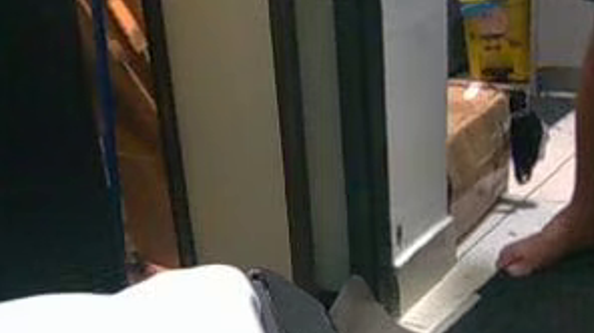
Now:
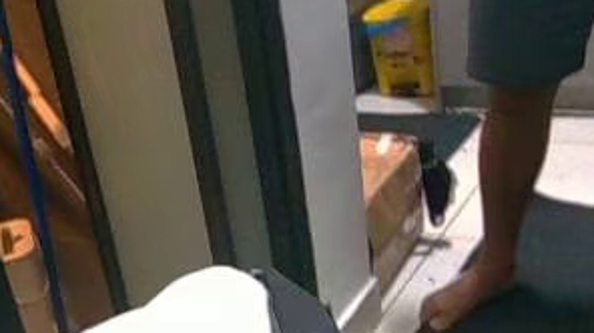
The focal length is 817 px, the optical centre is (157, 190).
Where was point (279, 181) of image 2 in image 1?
[359, 78]
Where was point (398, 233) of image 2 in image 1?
[479, 185]
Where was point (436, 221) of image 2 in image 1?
[522, 179]
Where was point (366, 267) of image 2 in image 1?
[443, 203]
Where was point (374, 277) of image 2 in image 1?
[451, 216]
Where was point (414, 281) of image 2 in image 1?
[493, 234]
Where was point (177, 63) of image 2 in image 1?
out of view
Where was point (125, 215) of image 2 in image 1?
[194, 107]
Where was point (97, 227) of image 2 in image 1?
[164, 123]
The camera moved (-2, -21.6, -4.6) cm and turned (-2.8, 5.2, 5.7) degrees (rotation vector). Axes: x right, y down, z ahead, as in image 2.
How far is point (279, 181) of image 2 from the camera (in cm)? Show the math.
Same point in image 1: (359, 78)
Lens distortion: small
Corrected for the turn = (359, 78) rotated by (2.8, -5.2, -5.7) degrees = (269, 24)
Shift in y = 24 − 181 = -157 px
Pixels from centre = 24 − 190 = -166 px
Depth = (focal length × move down − pixels from centre × move ahead) ÷ shift = (817 × (-21.6) − (-166) × (-4.6)) ÷ (-157) = (-17647.2 − 763.6) ÷ (-157) = -18410.8 ÷ (-157) = 117.3 cm
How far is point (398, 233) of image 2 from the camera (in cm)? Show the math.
Same point in image 1: (479, 185)
Lens distortion: small
Corrected for the turn = (479, 185) rotated by (2.8, -5.2, -5.7) degrees = (393, 118)
Shift in y = 118 − 233 = -115 px
Pixels from centre = 118 − 190 = -72 px
Depth = (focal length × move down − pixels from centre × move ahead) ÷ shift = (817 × (-21.6) − (-72) × (-4.6)) ÷ (-115) = (-17647.2 − 331.2) ÷ (-115) = -17978.4 ÷ (-115) = 156.3 cm
